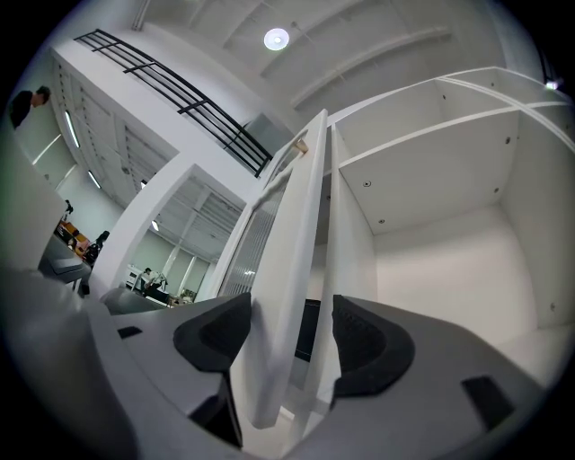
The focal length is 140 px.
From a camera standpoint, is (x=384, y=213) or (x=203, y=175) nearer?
(x=384, y=213)

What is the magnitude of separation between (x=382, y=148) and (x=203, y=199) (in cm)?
248.9

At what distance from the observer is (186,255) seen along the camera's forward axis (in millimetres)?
5518

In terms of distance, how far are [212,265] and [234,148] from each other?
6.178 m

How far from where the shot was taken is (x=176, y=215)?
279.7 cm

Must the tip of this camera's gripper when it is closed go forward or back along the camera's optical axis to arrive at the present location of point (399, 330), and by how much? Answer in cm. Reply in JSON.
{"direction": "back", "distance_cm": 7.1}

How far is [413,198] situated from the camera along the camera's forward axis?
0.727ft

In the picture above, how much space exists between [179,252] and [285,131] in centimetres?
663.6

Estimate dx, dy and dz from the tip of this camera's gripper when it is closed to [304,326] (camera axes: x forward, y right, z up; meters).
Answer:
(0.084, 0.031, -0.107)

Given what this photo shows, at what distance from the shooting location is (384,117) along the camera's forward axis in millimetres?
324

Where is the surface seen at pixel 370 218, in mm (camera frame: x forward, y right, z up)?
(306, 202, 22)

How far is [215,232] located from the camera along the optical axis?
3313 millimetres

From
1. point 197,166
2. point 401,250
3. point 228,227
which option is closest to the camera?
point 401,250

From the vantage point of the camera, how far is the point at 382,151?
0.584ft

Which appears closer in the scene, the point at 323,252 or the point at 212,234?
the point at 323,252

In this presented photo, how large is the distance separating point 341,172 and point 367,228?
5.91 inches

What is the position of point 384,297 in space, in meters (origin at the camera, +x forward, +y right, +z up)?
(0.254, 0.219, -0.162)

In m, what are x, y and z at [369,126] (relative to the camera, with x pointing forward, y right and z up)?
(0.368, 0.282, 0.354)

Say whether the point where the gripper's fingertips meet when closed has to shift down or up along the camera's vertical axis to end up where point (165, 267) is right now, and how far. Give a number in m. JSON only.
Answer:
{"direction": "down", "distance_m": 1.692}

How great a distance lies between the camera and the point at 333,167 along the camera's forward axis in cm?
23.3

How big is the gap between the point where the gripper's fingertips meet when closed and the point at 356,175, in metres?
0.233

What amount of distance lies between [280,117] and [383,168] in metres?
3.999

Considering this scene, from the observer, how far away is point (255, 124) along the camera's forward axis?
10.586ft

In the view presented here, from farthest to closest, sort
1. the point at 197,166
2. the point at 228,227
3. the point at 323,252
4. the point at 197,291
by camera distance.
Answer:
the point at 197,291, the point at 228,227, the point at 197,166, the point at 323,252

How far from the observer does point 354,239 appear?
20.3 cm

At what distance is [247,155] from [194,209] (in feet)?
4.872

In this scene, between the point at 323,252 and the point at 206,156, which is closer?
the point at 323,252
